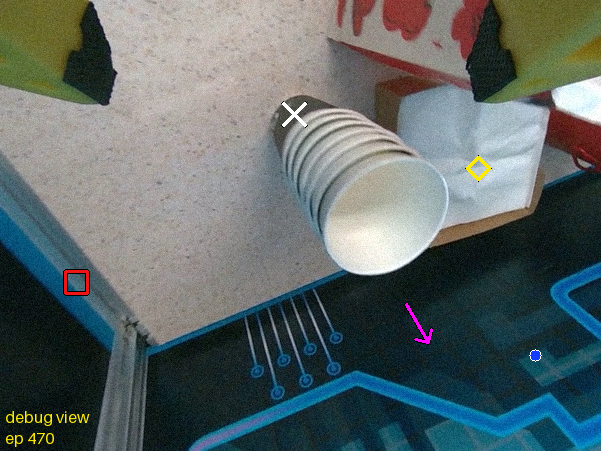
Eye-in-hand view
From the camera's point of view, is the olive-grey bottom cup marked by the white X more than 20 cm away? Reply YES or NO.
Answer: YES
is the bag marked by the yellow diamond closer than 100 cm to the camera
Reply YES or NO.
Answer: YES
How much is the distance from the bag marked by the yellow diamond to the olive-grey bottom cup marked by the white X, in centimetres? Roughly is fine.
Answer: approx. 26 cm
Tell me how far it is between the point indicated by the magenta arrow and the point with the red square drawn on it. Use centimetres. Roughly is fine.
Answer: approx. 43 cm
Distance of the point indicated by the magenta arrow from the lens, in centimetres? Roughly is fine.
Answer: approx. 44 cm
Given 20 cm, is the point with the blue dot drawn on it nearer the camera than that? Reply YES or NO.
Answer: NO
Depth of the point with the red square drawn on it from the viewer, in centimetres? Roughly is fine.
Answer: approx. 44 cm
